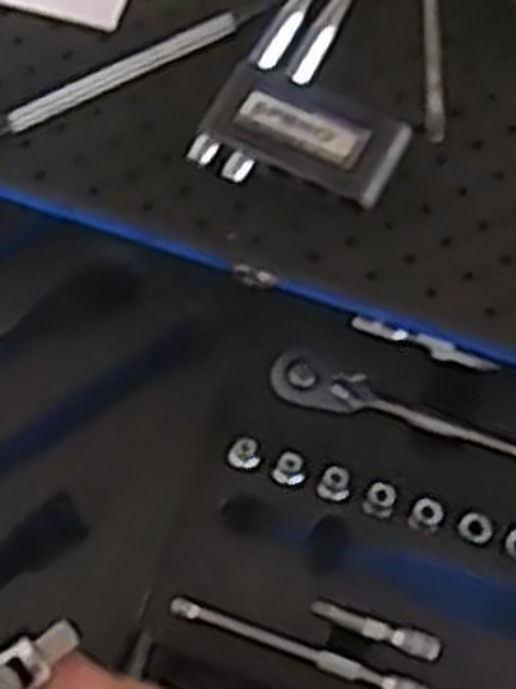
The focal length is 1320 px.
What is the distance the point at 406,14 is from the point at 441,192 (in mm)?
83

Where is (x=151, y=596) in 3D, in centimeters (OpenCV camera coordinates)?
(-4.3, 9.9, 53.1)

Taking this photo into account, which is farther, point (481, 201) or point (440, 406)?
point (440, 406)

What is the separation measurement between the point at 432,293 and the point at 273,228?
0.06 meters

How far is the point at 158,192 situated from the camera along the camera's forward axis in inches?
19.97

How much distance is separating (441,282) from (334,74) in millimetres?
97

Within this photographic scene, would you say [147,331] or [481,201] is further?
[147,331]

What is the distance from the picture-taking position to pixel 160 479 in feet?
1.80

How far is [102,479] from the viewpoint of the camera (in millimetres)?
550

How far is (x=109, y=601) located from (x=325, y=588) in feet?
0.28

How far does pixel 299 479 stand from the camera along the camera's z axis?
0.55m

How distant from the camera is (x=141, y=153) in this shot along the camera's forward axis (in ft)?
1.70

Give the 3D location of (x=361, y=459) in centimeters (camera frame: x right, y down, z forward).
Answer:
(4.1, 4.6, 54.9)

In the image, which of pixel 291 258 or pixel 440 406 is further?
pixel 440 406

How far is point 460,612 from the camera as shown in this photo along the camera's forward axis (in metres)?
0.54

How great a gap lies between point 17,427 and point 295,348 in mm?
123

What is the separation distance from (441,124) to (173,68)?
110 millimetres

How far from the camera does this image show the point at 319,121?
0.50 metres

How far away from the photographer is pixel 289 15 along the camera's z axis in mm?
532

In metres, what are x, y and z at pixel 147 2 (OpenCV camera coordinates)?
(-0.046, -0.143, 0.541)

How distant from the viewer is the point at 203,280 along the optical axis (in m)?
0.57
